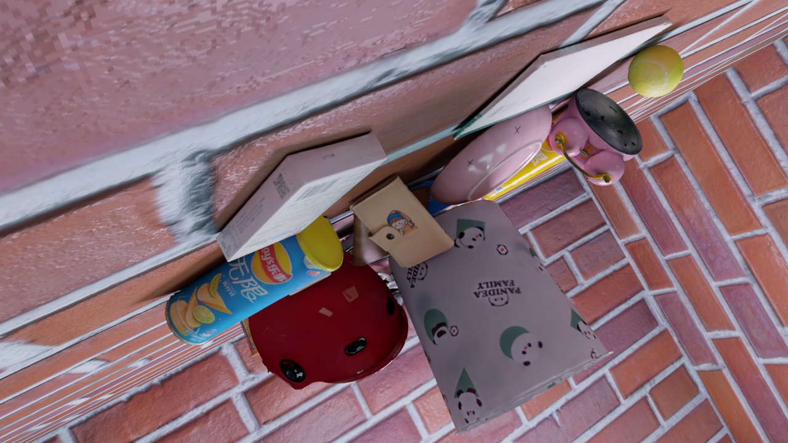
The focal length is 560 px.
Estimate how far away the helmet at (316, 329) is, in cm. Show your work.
Endpoints: (268, 371), (389, 289)
Real size ≈ 20.7 cm
Size in the image = √((389 - 268)² + (371 - 289)²) = 146 px
Distance = focal length × real size / size in the image = 560 × 20.7 / 146 = 79.4 cm
